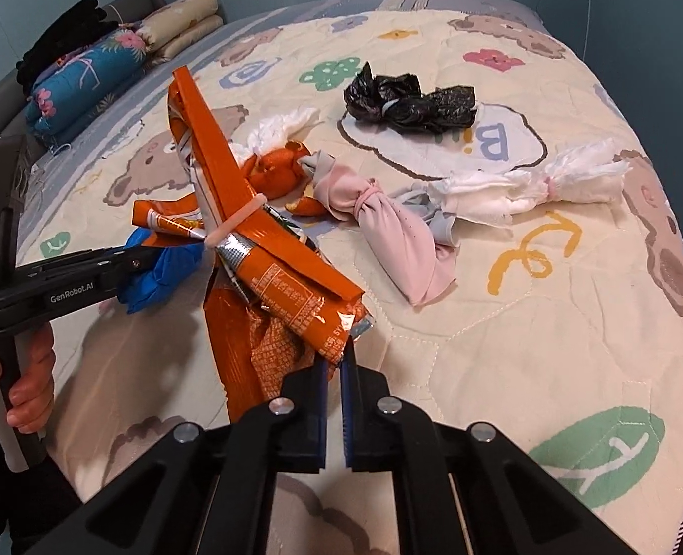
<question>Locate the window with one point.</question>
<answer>No window in view, so I can't say.</answer>
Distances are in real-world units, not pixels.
<question>Distance between pixel (215, 327) and pixel (452, 121) please
Roughly is fine. Use a full sentence.</question>
<answer>The distance separating pixel (215, 327) and pixel (452, 121) is roughly 24 cm.</answer>
<question>Where in the image do you see a tied pink cloth, and how far from the camera (in cm)?</question>
<answer>(391, 234), 18 cm</answer>
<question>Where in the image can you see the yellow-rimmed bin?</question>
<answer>I can't tell, because I don't see any yellow-rimmed bin.</answer>
<question>How far from the camera would you say the crumpled black bag is? Roughly is fine. Use a full sentence.</question>
<answer>The picture puts the crumpled black bag at a depth of 23 cm.</answer>
